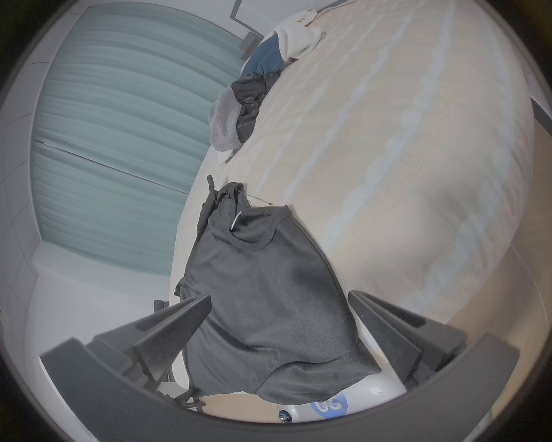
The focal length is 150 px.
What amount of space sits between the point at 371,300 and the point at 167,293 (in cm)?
283.7

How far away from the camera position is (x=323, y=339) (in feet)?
0.302

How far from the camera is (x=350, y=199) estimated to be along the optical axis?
111 millimetres

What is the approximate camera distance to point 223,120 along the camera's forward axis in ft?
1.084

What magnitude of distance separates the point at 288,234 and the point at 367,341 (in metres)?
0.113

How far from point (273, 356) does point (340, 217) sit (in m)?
0.147

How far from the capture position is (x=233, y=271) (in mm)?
223

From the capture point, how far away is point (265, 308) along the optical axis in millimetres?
148

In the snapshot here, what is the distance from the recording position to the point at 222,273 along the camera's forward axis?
0.819ft

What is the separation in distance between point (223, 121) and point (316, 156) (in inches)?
12.36

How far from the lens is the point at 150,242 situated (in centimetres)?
170.4

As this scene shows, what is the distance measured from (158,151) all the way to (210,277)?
1.586m

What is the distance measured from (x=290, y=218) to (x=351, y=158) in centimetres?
8.2

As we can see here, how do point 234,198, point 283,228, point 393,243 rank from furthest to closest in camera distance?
1. point 234,198
2. point 283,228
3. point 393,243

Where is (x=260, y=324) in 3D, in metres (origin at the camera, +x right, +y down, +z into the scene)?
(-0.016, 0.115, 0.146)

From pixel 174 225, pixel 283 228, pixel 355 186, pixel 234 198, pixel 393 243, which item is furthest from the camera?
pixel 174 225

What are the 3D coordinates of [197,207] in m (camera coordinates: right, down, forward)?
(-0.370, -0.064, 0.657)

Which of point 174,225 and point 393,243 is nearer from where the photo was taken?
point 393,243

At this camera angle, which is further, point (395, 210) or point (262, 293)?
point (262, 293)

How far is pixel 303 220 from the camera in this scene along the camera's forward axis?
0.145 meters

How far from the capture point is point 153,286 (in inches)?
72.55

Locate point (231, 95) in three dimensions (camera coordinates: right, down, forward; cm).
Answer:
(-12.2, -35.0, 33.4)

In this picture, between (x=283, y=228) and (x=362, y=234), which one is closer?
(x=362, y=234)
